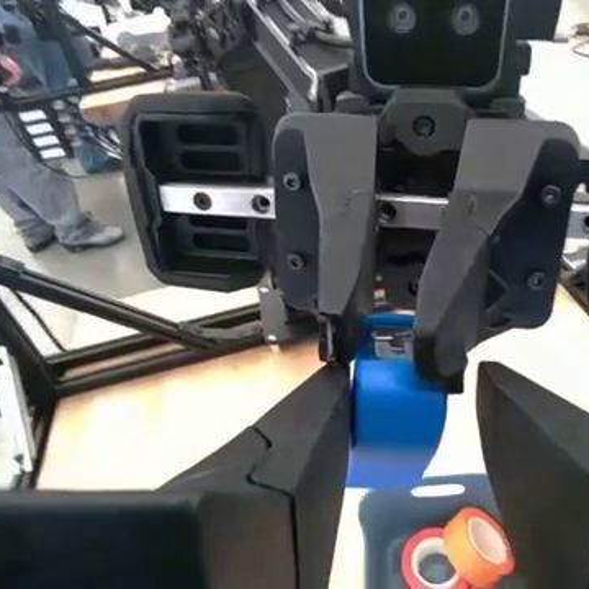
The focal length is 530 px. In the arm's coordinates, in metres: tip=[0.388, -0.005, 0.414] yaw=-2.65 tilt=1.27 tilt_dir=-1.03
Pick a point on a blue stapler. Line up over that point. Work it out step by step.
Blue stapler: pixel (396, 416)
Where the gripper would land: (420, 383)
Gap right in the image: about -0.005 m
Gap up in the image: about -0.007 m
Image right, in the arm's axes = (cos(yaw), sin(yaw)) = (cos(-2.65), sin(-2.65)) = (-0.882, -0.472)
Image up, in the arm's axes = (-sin(yaw), cos(yaw)) = (0.472, -0.882)
Move = gap right * image right + gap up * image up = -0.005 * (-0.882, -0.472) + (-0.007) * (0.472, -0.882) = (0.001, 0.009) m
Target = tip + move = (0.388, -0.005) + (0.001, 0.009) = (0.389, 0.004) m
Distance to move = sqrt(0.001^2 + 0.009^2) = 0.009 m
Lined up to begin with (within 0.02 m)? 0.009 < 0.02, so yes
